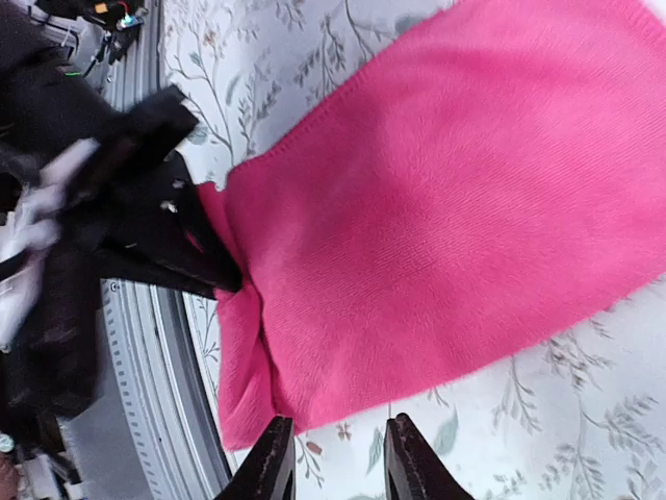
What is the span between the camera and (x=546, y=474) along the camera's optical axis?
0.116 metres

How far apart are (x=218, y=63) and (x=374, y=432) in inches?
10.77

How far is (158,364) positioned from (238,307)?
0.148m

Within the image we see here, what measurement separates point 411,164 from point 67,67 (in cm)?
16.2

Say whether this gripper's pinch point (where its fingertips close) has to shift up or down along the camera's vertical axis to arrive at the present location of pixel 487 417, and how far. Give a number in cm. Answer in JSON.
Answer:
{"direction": "down", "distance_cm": 2.3}

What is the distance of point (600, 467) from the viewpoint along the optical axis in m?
0.104

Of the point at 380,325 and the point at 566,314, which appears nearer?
the point at 566,314

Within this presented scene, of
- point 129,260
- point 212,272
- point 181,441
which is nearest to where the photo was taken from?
point 129,260

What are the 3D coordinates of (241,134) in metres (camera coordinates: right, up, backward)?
(-0.061, 0.074, -0.220)

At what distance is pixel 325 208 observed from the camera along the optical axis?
169mm

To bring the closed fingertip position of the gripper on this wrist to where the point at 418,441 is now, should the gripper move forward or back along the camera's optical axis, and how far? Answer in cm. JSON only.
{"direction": "back", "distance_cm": 1.9}

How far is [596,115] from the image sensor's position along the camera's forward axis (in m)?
0.107

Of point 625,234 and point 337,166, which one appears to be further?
point 337,166

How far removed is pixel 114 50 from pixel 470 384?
522 mm

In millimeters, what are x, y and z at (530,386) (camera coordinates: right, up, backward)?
(82, -59, -126)

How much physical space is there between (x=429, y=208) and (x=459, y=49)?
75 mm

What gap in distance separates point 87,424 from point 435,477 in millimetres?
548

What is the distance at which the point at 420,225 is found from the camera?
0.471 feet

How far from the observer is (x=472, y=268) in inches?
5.21

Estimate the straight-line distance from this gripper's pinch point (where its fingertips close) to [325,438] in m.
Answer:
0.100

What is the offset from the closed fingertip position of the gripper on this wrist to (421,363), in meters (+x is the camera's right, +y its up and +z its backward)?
(0.035, 0.004, -0.048)

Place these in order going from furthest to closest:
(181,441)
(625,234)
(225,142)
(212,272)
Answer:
(181,441), (225,142), (212,272), (625,234)

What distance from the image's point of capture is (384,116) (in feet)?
0.509

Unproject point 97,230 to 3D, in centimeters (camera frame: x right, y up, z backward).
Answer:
(-9.3, 0.6, -11.7)

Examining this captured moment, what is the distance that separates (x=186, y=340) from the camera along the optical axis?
0.275m

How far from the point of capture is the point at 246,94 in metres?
0.221

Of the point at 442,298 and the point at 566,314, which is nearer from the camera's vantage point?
the point at 566,314
